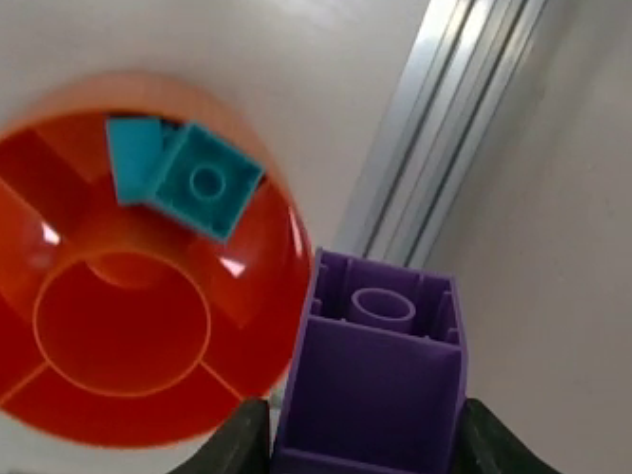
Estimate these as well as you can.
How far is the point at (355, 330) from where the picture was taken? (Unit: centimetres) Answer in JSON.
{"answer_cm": 14}
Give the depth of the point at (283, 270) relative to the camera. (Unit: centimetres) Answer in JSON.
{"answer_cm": 34}
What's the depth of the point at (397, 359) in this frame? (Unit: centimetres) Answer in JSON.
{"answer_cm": 14}
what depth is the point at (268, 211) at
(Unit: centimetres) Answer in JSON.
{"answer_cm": 34}
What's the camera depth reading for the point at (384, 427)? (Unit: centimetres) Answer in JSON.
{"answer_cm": 14}
